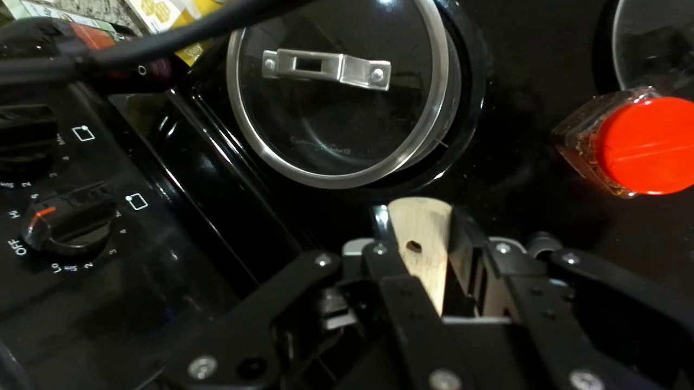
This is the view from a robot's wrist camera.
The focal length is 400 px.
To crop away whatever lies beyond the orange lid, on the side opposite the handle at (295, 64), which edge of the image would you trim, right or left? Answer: right
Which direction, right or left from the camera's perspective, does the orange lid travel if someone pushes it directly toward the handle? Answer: left
